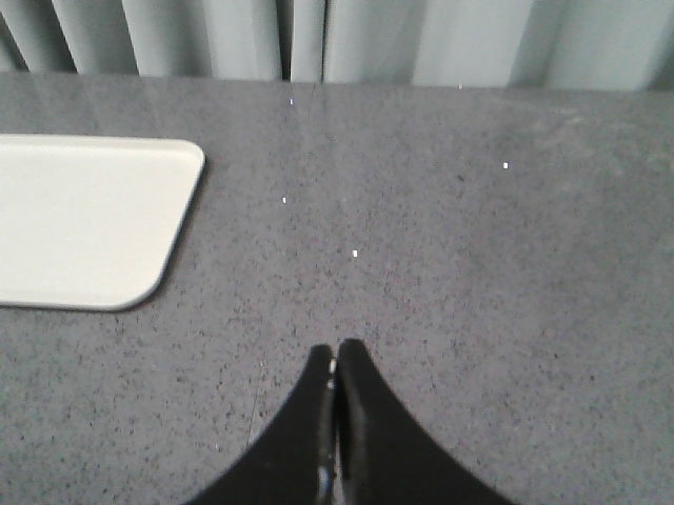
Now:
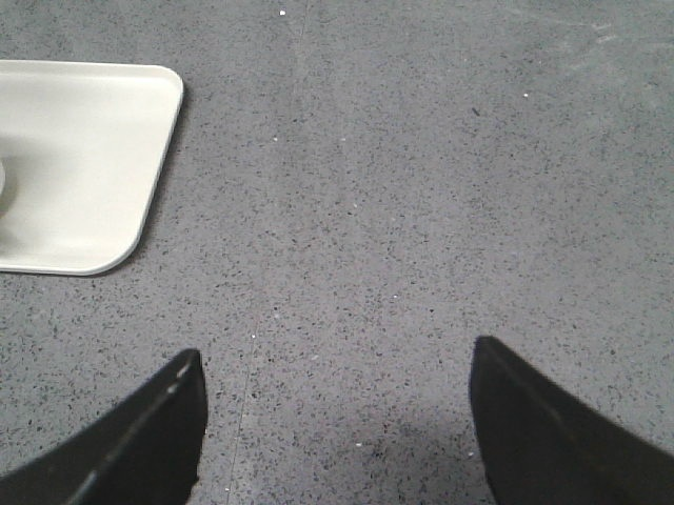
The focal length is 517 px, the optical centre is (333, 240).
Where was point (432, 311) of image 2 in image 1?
[425, 342]
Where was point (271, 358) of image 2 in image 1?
[277, 382]
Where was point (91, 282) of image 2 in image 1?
[114, 317]
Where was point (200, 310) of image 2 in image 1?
[213, 341]
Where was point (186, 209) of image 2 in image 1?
[203, 257]
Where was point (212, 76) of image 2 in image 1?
[229, 150]
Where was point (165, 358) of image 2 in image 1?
[180, 382]
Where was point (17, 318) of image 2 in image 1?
[46, 347]
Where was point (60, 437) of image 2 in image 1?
[79, 451]
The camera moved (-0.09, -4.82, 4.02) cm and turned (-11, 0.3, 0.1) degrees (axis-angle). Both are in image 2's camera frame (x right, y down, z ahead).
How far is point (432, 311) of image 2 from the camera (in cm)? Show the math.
Match in image 1: (425, 342)
Lens distortion: small
With the camera's turn undone = (425, 342) rotated by (11, -0.3, -0.1) degrees = (421, 241)
Parallax in y = 241 - 311 = -70 px
Pixels from centre = 241 - 240 = 1 px
Depth = (focal length × move down - pixels from centre × move ahead) / parallax = (517 × (-4.82) - 1 × 4.02) / (-70) = (-2491.94 - 4.02) / (-70) = -2495.96 / (-70) = 35.7 cm
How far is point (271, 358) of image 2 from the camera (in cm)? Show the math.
Match in image 1: (277, 382)
Lens distortion: small
With the camera's turn undone = (277, 382) rotated by (11, -0.3, -0.1) degrees = (276, 280)
Parallax in y = 280 - 358 = -78 px
Pixels from centre = 280 - 240 = 40 px
Depth = (focal length × move down - pixels from centre × move ahead) / parallax = (517 × (-4.82) - 40 × 4.02) / (-78) = (-2491.94 - 160.8) / (-78) = -2652.74 / (-78) = 34.0 cm
